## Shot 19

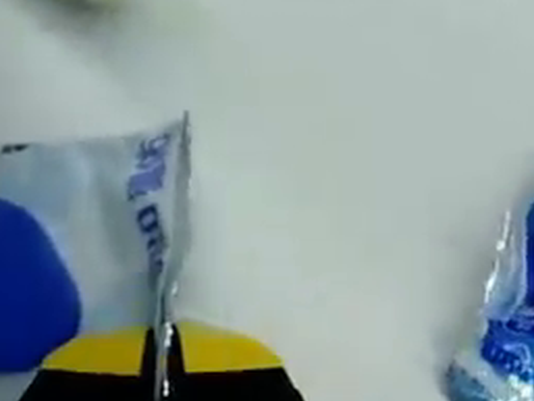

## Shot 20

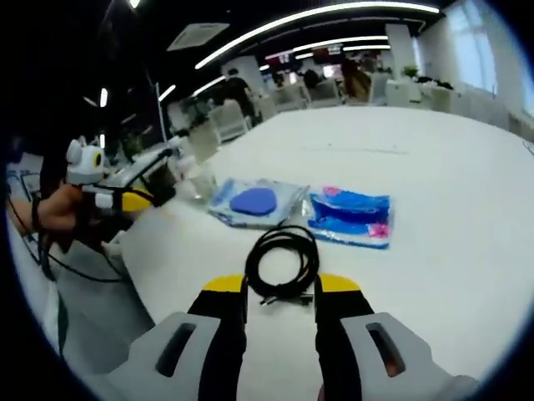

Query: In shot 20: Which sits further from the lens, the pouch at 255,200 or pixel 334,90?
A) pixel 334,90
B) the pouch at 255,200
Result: A
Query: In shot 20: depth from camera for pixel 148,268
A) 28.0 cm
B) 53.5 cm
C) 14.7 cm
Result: A
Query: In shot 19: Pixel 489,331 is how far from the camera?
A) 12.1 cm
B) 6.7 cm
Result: A
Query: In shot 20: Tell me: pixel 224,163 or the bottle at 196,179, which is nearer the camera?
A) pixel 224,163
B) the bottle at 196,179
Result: B
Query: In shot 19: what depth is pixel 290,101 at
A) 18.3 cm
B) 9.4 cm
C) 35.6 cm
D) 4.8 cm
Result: A
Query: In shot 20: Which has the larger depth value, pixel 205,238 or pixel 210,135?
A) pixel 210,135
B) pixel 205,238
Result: A
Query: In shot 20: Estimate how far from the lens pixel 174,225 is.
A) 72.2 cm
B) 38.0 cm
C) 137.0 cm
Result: B
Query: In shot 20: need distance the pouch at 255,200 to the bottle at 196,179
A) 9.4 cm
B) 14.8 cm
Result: B
